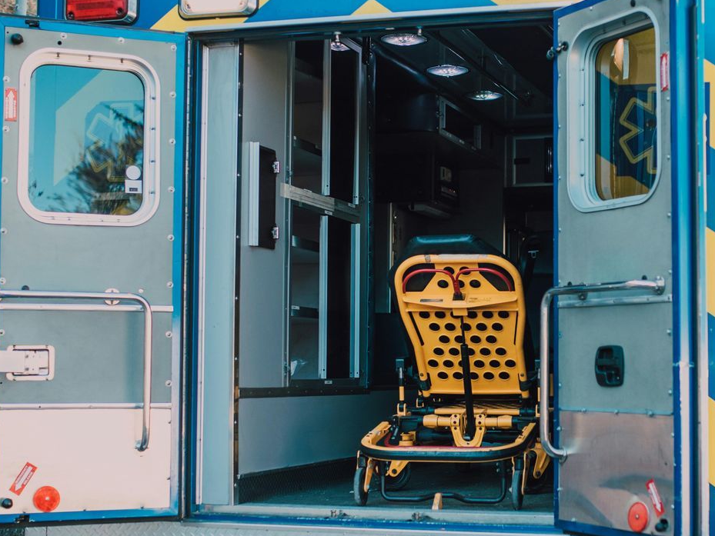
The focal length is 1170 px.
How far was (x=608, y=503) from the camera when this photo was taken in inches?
141

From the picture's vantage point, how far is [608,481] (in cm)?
359

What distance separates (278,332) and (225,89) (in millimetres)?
1154

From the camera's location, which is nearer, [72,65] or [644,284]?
[644,284]

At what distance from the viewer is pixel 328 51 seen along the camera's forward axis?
551 cm

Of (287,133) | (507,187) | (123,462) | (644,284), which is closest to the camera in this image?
(644,284)

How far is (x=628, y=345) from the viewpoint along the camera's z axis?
3.55 m

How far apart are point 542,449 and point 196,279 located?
2.01m

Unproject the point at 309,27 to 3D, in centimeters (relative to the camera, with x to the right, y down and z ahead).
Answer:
(-17, -87, 430)

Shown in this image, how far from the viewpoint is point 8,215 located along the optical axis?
4281 mm

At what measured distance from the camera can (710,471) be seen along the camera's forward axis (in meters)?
3.53

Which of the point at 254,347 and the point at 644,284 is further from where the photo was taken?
the point at 254,347

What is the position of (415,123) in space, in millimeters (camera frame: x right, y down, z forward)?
(376, -919, 7450)

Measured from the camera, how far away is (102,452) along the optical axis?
14.0 ft

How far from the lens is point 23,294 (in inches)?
166

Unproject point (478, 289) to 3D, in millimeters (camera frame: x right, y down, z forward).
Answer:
(573, 102, 5506)

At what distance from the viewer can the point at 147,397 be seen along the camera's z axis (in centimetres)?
424

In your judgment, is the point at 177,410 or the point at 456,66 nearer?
the point at 177,410

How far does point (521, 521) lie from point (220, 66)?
2051 mm

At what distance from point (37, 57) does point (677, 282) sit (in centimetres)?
240

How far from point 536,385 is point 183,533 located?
215cm

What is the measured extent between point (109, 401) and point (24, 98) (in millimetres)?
1113

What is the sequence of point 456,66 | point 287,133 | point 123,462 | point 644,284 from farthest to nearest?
1. point 456,66
2. point 287,133
3. point 123,462
4. point 644,284
